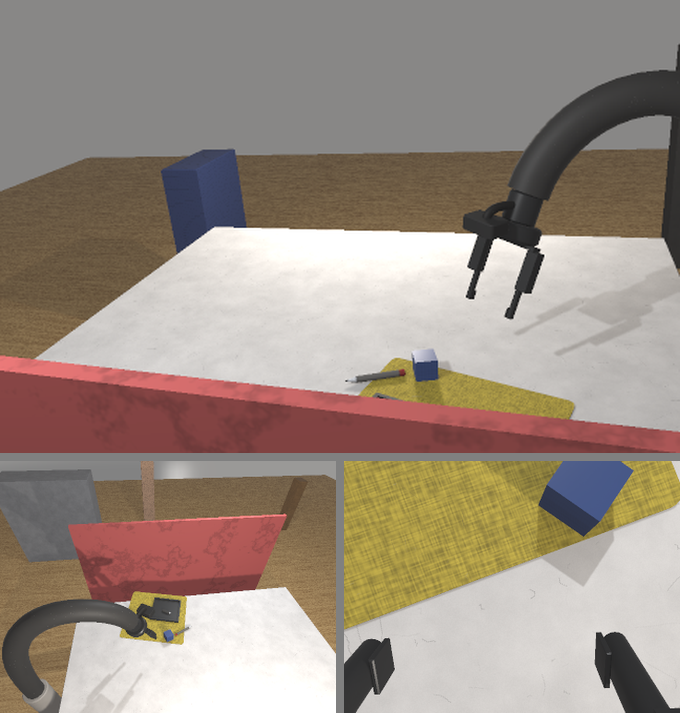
So how far away from us is the block at pixel <584, 486> in this picture? Round it. Reply in plain English.
Maybe 21 cm.

So how far away from us is the spot at pixel <422, 660> in this picture? Round it. Reply in plain English.
Maybe 23 cm.

So how far away from us is the spot at pixel <592, 661> in this picture? Round it. Reply in plain English.
Maybe 24 cm.

